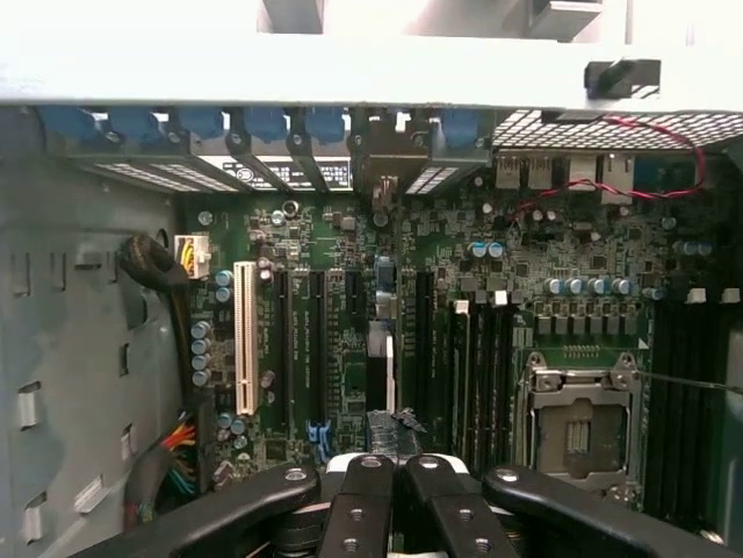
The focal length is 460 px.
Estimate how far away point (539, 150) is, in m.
0.230
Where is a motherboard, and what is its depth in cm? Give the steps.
Pixel: (489, 307)
Endpoints: (192, 312), (658, 336)
Apparent size = sqrt((658 - 192)**2 + (336 - 312)**2) = 467 px
Actual size ~ 27.7 cm
Depth = focal length * actual size / apparent size = 460 * 27.7 / 467 = 27.3 cm
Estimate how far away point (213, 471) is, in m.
0.264
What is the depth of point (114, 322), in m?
0.199
